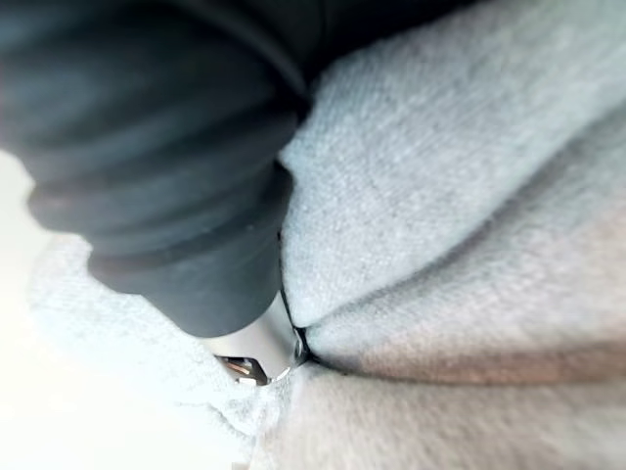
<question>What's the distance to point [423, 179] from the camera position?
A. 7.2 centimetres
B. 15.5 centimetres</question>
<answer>A. 7.2 centimetres</answer>
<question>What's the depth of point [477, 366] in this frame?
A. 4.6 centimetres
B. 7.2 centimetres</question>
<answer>B. 7.2 centimetres</answer>
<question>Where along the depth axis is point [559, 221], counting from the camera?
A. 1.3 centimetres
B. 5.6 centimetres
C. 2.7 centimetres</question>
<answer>B. 5.6 centimetres</answer>
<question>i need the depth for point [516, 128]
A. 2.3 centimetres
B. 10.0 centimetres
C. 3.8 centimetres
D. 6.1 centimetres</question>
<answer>D. 6.1 centimetres</answer>
